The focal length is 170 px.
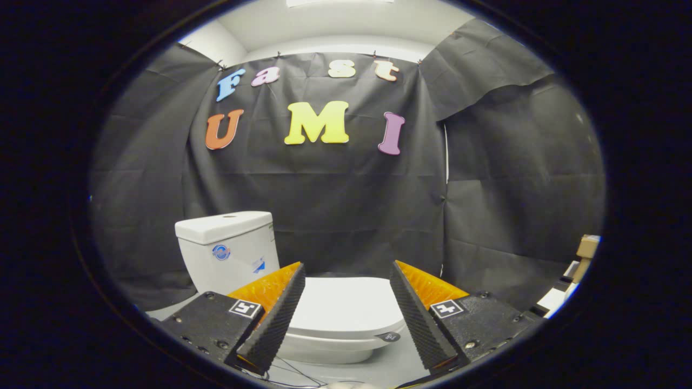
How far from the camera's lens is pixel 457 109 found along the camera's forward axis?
0.72 meters

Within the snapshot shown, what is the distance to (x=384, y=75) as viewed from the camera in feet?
3.21

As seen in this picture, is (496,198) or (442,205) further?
(442,205)

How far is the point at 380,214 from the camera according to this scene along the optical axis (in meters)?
1.13

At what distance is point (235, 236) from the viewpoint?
1.215 ft

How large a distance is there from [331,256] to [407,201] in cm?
67.9

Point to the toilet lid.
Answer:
[346,305]

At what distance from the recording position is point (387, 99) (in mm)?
1017

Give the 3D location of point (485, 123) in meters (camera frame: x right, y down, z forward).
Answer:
(0.636, -0.398, 0.556)

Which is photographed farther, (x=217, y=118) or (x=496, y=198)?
(x=217, y=118)

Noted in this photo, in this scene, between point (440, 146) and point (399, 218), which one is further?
point (399, 218)

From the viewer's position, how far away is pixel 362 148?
1.05 m

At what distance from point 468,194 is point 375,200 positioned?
0.58m

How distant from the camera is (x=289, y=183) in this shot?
3.389ft

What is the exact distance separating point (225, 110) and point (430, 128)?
148.9cm

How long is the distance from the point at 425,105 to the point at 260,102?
1168 mm

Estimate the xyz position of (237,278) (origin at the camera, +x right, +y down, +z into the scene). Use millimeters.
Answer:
(-301, 248, 335)

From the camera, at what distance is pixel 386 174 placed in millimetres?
1097
